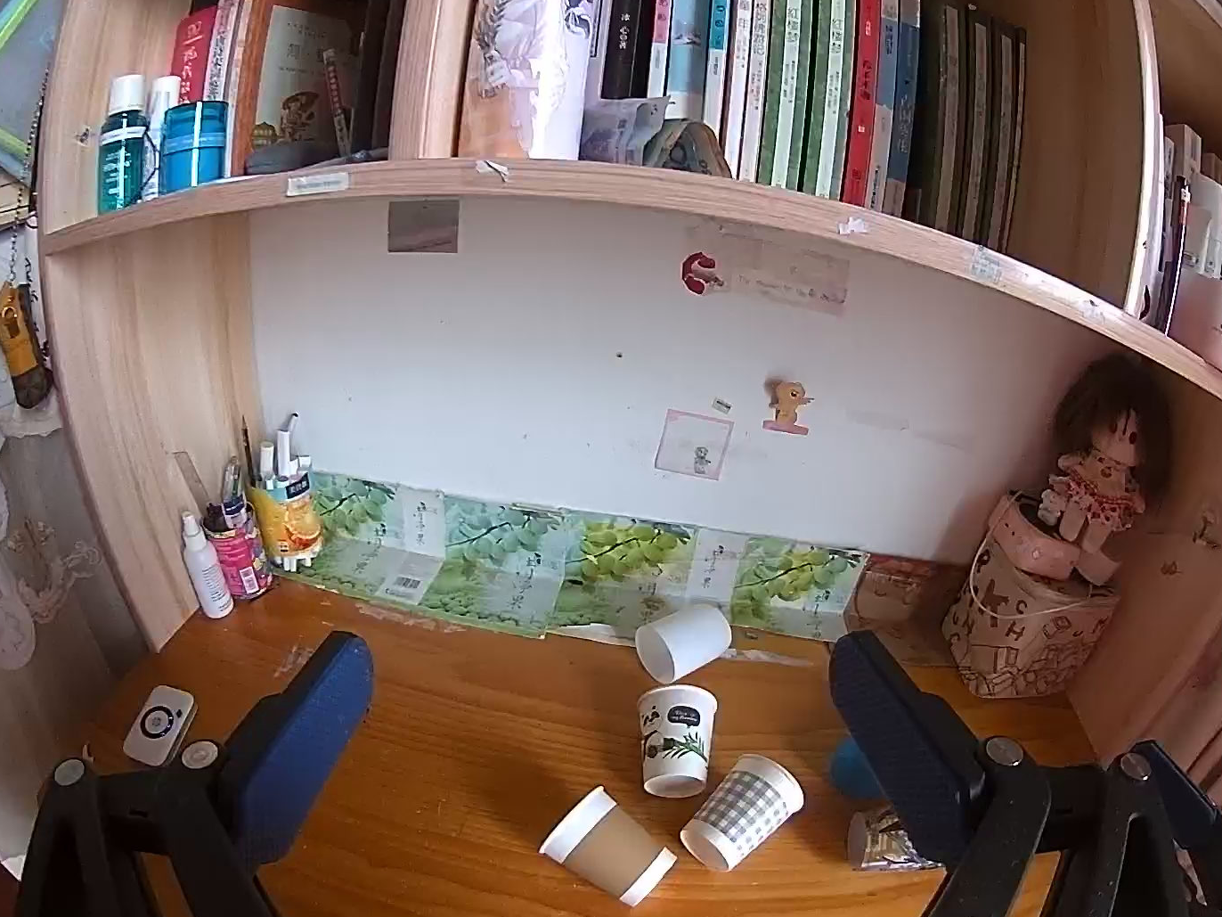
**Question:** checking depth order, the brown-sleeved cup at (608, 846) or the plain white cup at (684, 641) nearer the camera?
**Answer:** The brown-sleeved cup

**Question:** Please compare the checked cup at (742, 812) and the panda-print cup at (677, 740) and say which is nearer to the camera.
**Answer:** The checked cup

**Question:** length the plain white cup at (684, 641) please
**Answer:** 10.3 centimeters

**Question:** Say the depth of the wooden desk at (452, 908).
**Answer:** 30.6 centimeters

